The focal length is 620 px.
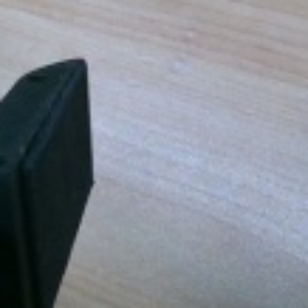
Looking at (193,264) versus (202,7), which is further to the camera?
(202,7)

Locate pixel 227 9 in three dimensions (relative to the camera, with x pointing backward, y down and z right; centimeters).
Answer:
(-16.3, -3.9, 2.0)

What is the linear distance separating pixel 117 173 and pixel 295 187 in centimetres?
4.0

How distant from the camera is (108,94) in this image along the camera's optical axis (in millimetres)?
153

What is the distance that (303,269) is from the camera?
0.128m

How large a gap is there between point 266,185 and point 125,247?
3.4 centimetres

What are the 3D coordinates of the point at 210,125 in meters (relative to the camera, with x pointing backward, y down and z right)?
(-0.146, -0.007, 0.014)

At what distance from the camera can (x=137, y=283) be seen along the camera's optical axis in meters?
0.130

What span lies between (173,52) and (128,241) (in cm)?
5.2

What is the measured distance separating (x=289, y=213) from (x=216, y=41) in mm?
51

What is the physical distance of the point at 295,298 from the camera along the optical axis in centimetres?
12.5

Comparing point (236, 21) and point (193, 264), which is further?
point (236, 21)

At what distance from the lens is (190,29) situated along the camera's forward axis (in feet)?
0.529

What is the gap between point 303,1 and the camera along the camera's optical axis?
0.163m

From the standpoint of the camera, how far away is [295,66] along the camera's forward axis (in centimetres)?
15.2

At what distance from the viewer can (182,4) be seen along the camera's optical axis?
166mm

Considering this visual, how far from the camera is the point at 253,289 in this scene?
5.00 inches

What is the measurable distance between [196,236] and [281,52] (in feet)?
0.177

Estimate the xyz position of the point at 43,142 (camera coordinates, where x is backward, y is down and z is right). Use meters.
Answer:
(-0.079, -0.002, -0.014)
